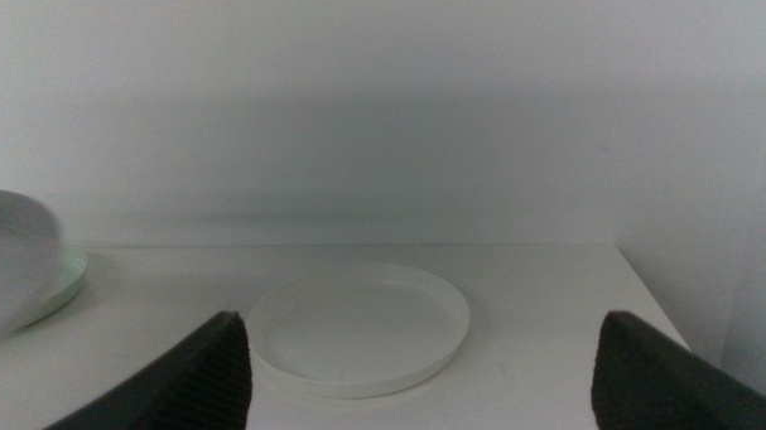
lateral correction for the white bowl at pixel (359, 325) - Left: 35 mm.
